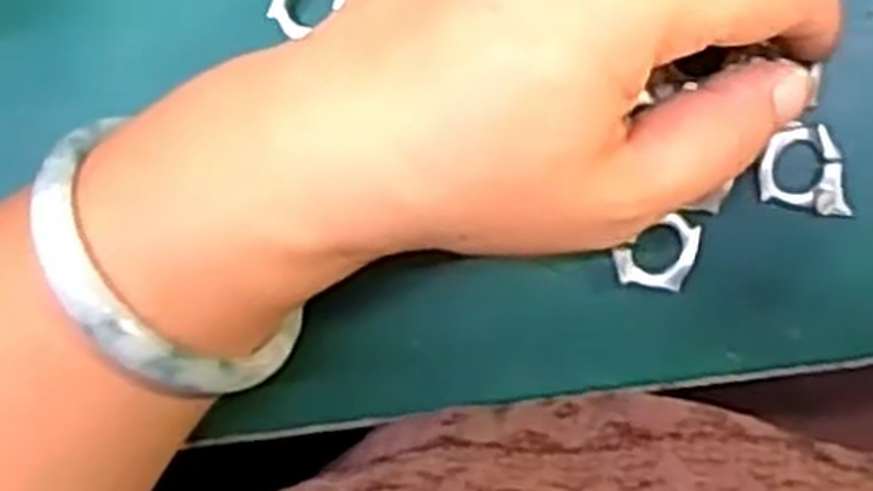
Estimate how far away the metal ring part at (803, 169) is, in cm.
26.9
